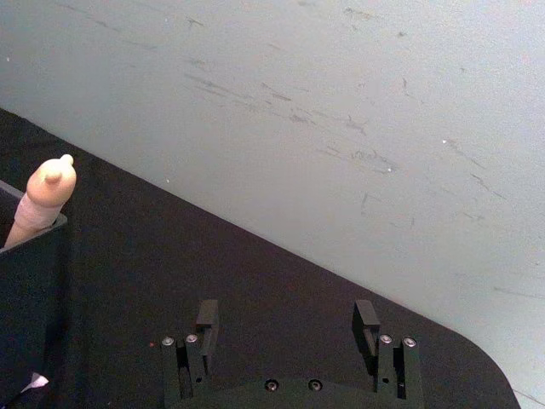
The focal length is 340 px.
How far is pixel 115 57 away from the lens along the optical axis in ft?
1.421

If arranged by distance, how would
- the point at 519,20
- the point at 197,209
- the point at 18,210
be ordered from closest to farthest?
the point at 18,210 → the point at 519,20 → the point at 197,209

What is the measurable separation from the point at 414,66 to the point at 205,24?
0.778 feet

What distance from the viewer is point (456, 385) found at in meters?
0.343

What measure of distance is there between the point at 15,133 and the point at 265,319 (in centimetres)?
42.5

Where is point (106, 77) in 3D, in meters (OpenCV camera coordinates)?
(-0.220, -0.170, 0.447)

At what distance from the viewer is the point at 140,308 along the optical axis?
291 millimetres

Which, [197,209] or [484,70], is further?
[197,209]

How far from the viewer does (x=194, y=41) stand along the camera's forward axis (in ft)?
1.303

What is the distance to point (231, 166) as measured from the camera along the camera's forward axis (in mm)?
442

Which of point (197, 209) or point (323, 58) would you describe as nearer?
point (323, 58)

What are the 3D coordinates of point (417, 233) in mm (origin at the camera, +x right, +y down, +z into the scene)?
(177, 34, 402)

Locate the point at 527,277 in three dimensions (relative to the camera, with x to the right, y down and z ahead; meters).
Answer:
(0.296, 0.084, 0.383)

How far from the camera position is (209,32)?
388 mm

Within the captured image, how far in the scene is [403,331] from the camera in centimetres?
38.4

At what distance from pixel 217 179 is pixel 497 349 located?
0.426m

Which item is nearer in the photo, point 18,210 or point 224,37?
point 18,210

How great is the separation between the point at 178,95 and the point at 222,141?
0.080m

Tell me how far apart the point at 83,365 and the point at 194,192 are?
0.271m

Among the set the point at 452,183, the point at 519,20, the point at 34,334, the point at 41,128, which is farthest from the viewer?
the point at 41,128

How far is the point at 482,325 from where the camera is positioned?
1.379 feet

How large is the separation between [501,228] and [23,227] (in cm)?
43.2

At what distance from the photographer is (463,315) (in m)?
0.423
